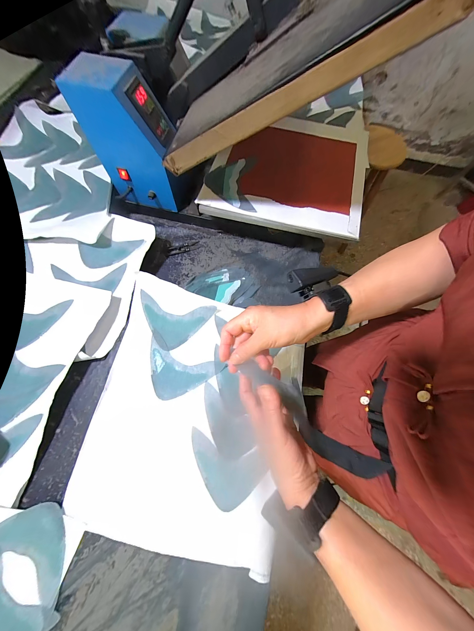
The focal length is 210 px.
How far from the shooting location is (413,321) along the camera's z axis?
12.63 inches

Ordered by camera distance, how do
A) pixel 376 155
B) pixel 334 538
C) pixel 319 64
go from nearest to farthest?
pixel 334 538
pixel 319 64
pixel 376 155

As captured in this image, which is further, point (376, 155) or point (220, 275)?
point (376, 155)

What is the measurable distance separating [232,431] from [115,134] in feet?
2.161

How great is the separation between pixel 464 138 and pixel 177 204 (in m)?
1.932

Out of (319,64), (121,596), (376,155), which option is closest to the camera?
(319,64)

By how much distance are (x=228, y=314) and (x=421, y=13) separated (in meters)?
0.446

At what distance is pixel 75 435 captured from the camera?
0.437 meters

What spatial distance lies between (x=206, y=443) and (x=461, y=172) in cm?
222.4

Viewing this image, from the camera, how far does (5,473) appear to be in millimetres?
400

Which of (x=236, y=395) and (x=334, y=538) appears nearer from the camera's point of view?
(x=334, y=538)

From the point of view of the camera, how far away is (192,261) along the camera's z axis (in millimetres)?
579

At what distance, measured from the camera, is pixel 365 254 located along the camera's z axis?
1.381 m

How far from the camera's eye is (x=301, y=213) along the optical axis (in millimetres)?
488

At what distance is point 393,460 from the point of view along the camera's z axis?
0.214m

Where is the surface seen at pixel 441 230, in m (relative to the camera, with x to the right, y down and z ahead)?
(0.254, -0.105, 0.265)

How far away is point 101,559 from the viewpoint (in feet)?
1.223

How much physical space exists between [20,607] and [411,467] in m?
0.631

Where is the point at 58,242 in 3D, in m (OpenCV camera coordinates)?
(-0.430, -0.176, 0.513)

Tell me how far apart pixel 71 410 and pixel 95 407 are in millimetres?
49

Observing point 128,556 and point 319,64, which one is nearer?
point 319,64

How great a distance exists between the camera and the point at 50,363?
0.468 meters

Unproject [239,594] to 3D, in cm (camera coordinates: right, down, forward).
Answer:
(0.4, 47.5, 36.3)
